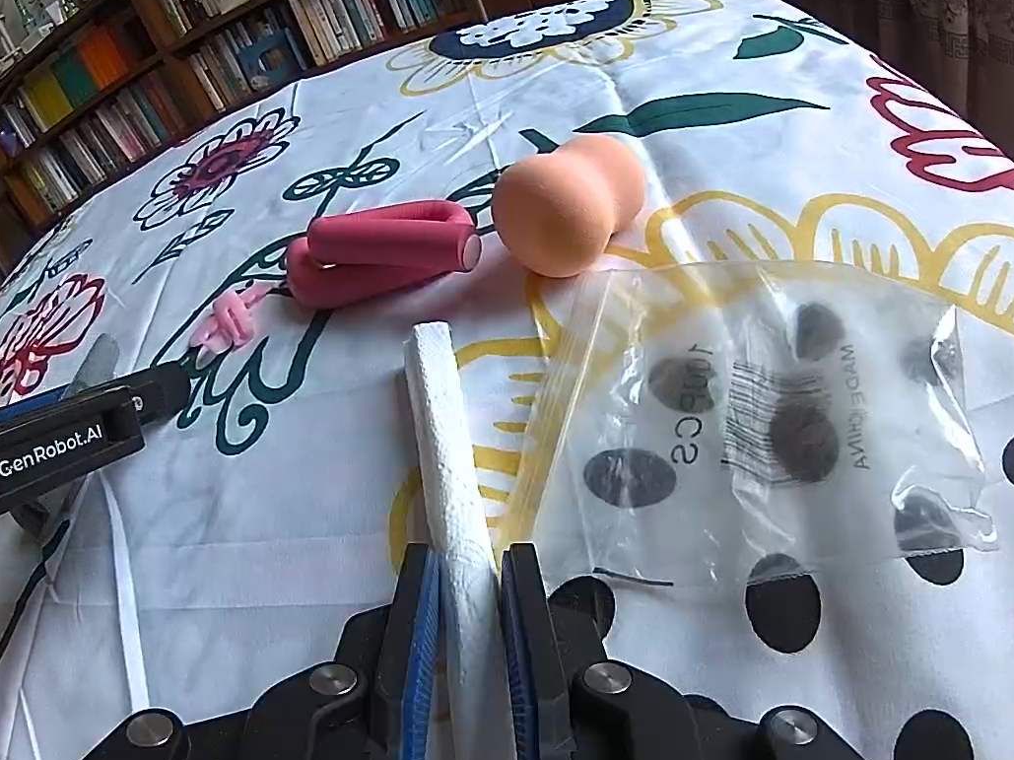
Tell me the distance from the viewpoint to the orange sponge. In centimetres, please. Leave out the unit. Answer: 16.6
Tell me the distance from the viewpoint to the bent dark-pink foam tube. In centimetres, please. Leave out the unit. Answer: 19.5
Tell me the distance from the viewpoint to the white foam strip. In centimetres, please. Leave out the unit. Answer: 15.3
